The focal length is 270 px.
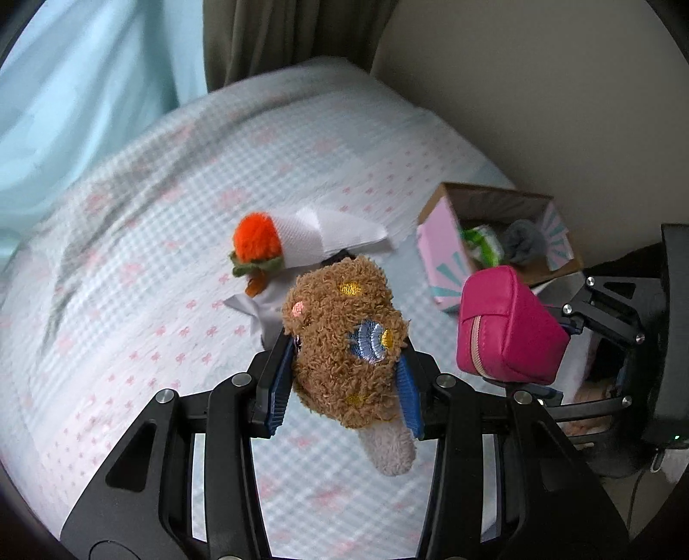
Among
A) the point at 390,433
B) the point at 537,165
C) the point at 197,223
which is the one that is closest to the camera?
the point at 390,433

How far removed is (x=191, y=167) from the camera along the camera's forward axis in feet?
1.29

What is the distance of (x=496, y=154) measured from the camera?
2.097 ft

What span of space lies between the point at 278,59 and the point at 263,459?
855mm

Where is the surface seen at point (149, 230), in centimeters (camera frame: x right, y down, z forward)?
(-32.3, -6.7, 35.0)

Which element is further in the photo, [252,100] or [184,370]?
[252,100]

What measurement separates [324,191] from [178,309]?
0.986 ft

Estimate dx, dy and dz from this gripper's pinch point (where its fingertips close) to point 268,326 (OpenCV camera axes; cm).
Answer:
(-9.7, 3.7, 19.7)

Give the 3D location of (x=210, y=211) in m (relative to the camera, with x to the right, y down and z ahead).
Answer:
(-0.217, -0.096, 0.385)

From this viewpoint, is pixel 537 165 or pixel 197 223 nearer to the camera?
pixel 197 223

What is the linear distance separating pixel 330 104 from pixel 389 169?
0.23m

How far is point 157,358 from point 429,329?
396 mm

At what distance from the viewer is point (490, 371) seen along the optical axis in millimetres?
145

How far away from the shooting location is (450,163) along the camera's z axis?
0.54m

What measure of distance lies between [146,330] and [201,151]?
0.32 meters

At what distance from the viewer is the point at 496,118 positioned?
565mm

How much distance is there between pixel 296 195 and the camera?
0.42m

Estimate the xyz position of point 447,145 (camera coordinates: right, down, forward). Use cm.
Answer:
(25.4, -31.0, 56.9)

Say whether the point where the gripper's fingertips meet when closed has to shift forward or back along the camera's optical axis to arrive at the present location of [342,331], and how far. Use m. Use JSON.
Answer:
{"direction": "back", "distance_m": 0.033}

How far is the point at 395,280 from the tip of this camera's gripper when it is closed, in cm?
27.8

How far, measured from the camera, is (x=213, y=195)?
39.7 cm

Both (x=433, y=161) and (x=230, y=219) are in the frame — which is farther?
(x=433, y=161)

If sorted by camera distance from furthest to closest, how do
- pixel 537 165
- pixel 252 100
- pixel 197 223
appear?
pixel 537 165 > pixel 252 100 > pixel 197 223

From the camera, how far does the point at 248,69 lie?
1.649 feet

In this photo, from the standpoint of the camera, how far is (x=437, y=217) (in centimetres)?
37.6

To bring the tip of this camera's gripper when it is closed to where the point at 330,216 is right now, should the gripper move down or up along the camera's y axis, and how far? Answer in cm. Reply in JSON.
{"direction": "up", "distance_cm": 11.8}

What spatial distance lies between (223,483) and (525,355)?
6.88 inches
